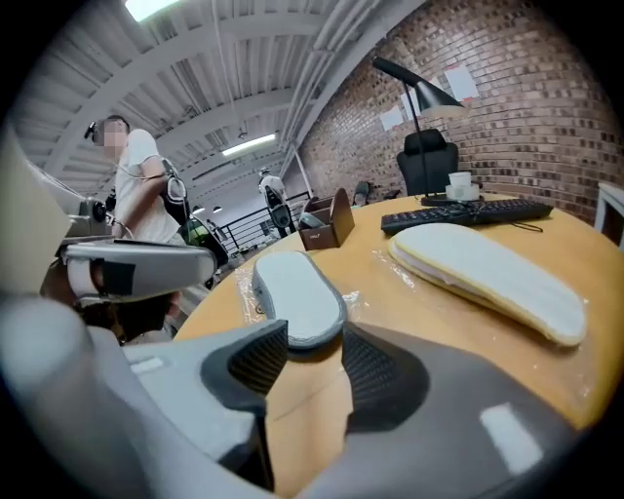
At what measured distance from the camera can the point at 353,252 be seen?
29.7 centimetres

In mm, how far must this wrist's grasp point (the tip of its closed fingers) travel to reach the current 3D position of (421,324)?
114

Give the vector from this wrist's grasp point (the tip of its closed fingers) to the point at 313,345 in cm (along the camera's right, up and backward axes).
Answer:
(0.7, -3.4, -1.2)

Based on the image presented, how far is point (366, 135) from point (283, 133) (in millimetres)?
2421

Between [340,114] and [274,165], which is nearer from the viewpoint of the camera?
[340,114]

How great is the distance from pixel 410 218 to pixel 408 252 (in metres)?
0.15

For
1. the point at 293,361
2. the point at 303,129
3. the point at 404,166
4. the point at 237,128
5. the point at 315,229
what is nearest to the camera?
the point at 293,361

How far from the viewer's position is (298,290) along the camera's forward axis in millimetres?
190

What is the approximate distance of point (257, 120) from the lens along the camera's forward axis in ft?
8.31

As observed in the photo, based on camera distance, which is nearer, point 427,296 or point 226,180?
point 427,296

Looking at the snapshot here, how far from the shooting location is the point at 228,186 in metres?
4.41

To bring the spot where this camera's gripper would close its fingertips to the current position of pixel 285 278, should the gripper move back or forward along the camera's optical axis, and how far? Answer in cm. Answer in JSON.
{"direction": "forward", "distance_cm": 11.7}

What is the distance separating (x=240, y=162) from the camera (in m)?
3.92

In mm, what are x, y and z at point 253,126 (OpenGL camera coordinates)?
(-1413, 2868, -2690)

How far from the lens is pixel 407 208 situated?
0.45 meters

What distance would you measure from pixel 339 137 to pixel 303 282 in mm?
2909

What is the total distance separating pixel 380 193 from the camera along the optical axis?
2.05m

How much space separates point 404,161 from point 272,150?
14.867 feet

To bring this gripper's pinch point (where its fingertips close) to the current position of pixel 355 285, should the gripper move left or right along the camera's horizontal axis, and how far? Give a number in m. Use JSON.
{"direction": "right", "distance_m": 0.068}

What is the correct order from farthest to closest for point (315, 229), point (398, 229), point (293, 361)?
point (315, 229)
point (398, 229)
point (293, 361)

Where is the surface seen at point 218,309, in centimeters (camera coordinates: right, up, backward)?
(-19.9, -12.7, -26.5)

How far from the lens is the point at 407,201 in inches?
20.78

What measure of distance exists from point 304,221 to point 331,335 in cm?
26.9

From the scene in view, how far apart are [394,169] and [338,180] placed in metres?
1.50

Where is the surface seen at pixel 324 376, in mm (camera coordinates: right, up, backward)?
(9, -112, -105)

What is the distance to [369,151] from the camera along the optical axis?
1.84 meters

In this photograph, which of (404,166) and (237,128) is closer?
(404,166)
